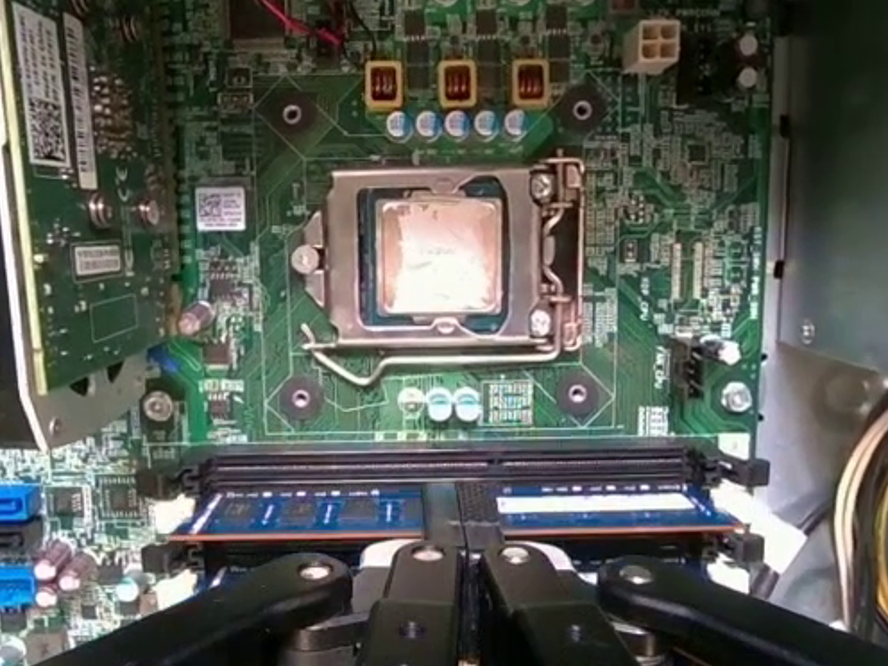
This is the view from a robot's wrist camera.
the processor socket at (432, 265) end-to-end length - 0.073 metres
the processor socket at (432, 265) est. width - 0.051 metres
depth of the processor socket at (432, 265) - 0.183 metres
